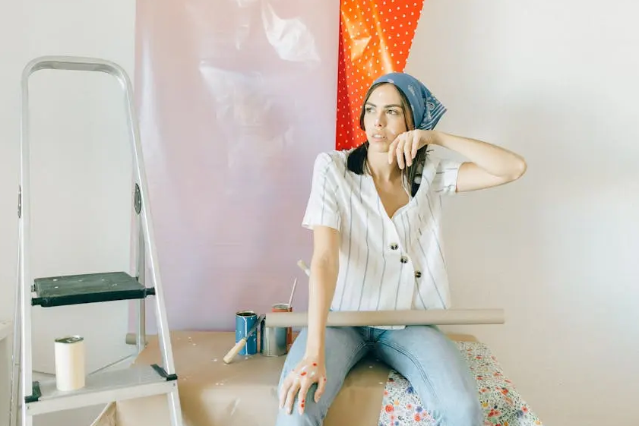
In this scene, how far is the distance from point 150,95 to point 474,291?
1.17m

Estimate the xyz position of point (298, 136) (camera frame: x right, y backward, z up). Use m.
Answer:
(-0.06, -1.77, 0.23)

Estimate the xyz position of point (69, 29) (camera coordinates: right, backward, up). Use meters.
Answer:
(-0.74, -1.77, 0.54)

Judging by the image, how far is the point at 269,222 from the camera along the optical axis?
1789 mm

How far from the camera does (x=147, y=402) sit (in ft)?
4.60

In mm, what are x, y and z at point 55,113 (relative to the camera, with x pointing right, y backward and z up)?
(-787, -1791, 296)

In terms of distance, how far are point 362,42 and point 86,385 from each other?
3.77 ft

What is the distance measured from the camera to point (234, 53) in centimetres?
175

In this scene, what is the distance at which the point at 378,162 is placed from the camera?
156cm

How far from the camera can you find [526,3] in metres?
1.86

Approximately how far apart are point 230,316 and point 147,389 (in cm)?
53

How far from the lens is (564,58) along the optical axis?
1.88 meters

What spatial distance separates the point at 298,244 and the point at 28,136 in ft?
2.60

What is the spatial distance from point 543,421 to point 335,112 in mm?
1218

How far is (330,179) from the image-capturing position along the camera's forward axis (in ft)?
4.98

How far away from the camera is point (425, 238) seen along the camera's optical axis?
1.59 m

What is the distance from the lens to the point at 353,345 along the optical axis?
1.48 meters

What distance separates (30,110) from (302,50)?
0.82 m

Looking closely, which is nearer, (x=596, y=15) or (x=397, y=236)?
(x=397, y=236)

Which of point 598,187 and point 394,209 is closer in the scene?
point 394,209
